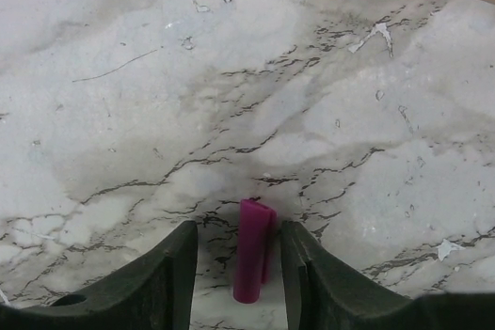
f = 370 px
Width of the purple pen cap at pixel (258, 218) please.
1.4 cm.
